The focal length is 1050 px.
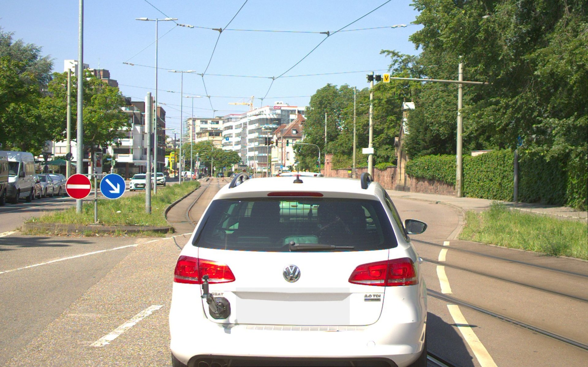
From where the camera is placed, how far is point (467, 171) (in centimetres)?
5886

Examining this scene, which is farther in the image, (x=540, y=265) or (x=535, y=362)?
(x=540, y=265)

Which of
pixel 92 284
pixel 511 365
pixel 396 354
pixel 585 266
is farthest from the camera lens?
pixel 585 266

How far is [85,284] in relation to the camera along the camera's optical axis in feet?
43.0

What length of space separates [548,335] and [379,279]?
13.2 ft

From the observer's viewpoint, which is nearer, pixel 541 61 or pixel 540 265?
pixel 540 265

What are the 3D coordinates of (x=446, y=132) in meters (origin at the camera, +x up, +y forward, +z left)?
(3.29, 73.68, -10.85)

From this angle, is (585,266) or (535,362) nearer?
(535,362)

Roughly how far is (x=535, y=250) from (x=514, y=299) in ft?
25.2

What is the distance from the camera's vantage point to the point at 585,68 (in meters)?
32.3

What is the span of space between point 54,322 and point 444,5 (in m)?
33.4

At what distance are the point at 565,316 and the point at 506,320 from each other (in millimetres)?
861

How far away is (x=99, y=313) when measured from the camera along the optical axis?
10.6 metres

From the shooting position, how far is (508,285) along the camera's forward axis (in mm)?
14043

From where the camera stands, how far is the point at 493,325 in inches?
405

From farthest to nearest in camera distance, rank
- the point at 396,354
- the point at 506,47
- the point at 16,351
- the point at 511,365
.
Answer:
the point at 506,47, the point at 16,351, the point at 511,365, the point at 396,354

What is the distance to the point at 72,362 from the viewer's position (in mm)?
8069

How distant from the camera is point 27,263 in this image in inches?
645

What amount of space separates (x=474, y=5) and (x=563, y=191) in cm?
864

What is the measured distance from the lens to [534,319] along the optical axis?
35.2 feet

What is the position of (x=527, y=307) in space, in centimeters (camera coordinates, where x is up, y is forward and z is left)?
(-141, 1164, -261)

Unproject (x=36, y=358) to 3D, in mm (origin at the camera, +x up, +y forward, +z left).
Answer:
(-1370, 8080, 1966)

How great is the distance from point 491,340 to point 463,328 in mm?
680
